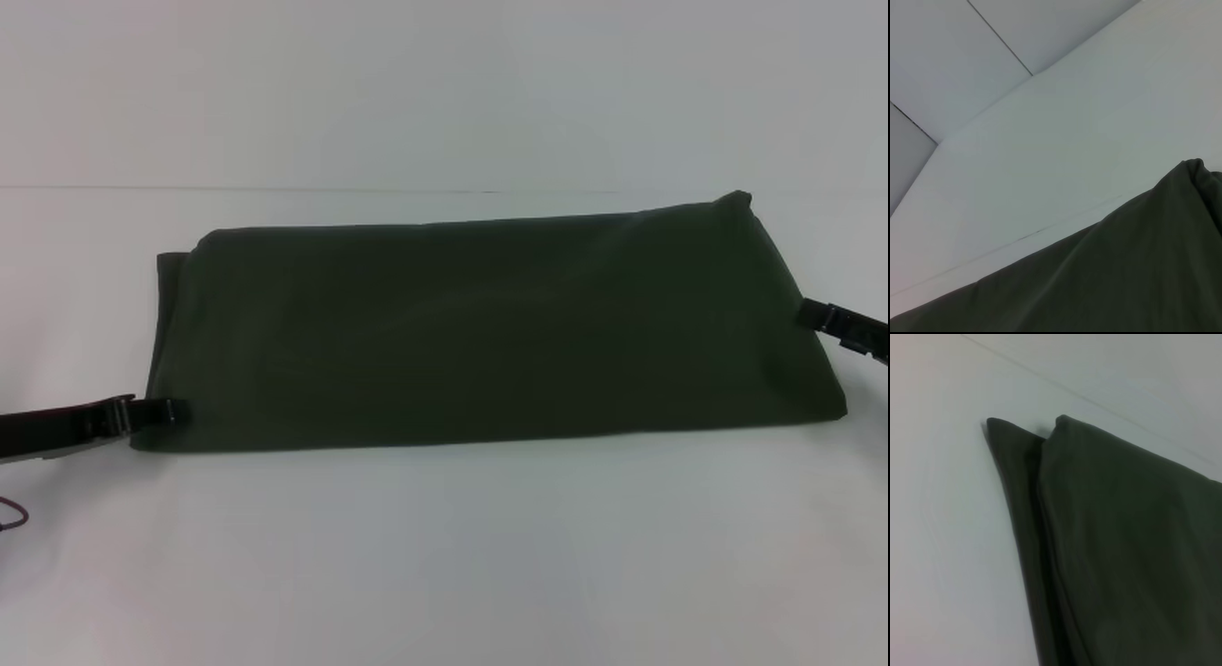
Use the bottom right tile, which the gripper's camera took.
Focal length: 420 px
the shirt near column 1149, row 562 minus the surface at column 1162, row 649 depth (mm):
43
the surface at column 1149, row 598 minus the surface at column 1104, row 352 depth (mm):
-224
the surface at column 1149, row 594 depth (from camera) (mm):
267
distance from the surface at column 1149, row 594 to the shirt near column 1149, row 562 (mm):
27
